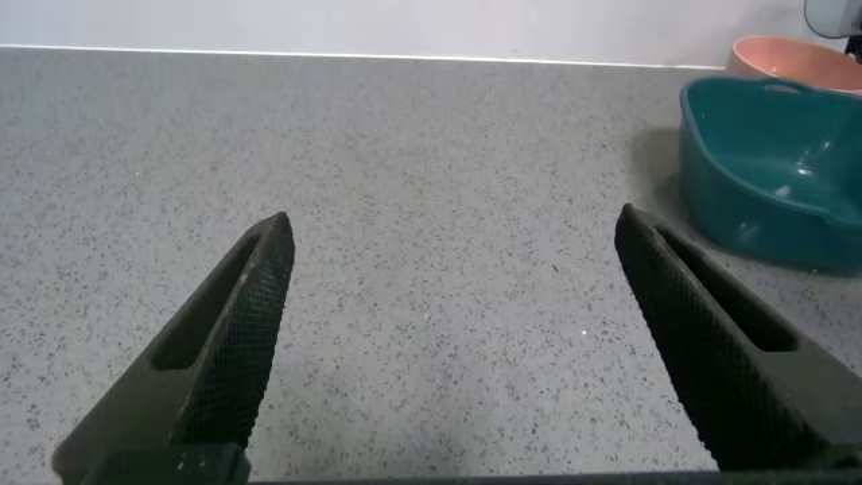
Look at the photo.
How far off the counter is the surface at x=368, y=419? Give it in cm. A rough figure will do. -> ~0 cm
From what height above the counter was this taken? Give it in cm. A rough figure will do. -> ~26 cm
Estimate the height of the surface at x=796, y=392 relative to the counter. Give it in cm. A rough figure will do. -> ~20 cm
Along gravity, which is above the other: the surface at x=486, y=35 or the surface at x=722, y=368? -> the surface at x=722, y=368
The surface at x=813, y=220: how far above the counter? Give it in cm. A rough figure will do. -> ~6 cm
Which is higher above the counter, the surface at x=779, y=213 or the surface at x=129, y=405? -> the surface at x=129, y=405
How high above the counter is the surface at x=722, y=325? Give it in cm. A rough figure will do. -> ~20 cm
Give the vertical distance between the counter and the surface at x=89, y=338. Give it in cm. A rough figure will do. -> ~0 cm
